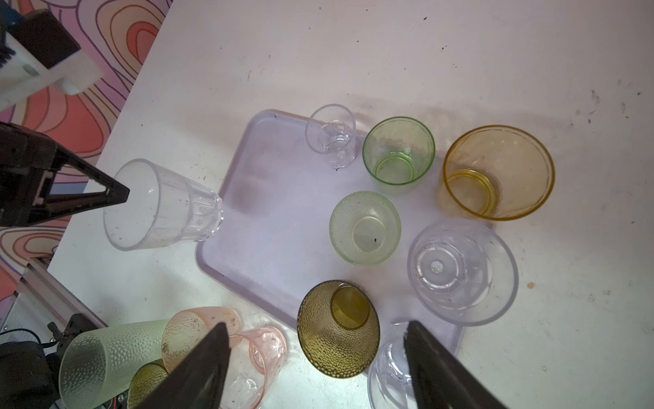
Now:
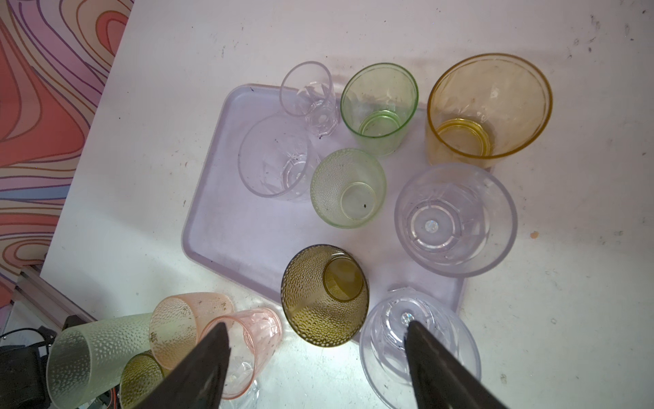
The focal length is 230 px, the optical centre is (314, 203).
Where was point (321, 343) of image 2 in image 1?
[332, 373]
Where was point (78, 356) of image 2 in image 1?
[89, 359]
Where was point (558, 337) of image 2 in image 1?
[548, 385]
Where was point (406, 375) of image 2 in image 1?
[404, 407]
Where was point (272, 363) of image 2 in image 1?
[276, 382]
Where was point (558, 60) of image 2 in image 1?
[560, 127]
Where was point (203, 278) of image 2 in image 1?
[213, 291]
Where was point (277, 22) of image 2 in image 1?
[303, 55]
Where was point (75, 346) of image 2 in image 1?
[87, 349]
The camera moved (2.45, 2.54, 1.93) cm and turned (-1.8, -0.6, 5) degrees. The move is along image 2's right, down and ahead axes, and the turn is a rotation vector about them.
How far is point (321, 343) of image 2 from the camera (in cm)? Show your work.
In image 1: (332, 373)
Lens distortion: small, but non-square pixels can throw off triangulation
Depth ~ 18.8 cm
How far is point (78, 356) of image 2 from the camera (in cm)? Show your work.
In image 1: (89, 359)
Lens distortion: small, but non-square pixels can throw off triangulation
Depth ~ 27.5 cm
